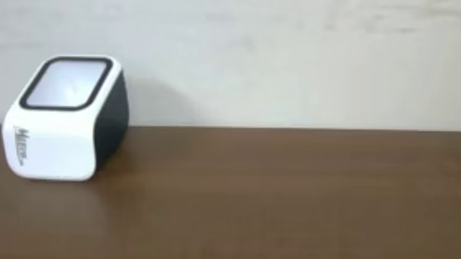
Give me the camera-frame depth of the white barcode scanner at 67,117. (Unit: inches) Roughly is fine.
20
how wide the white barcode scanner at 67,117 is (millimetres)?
121
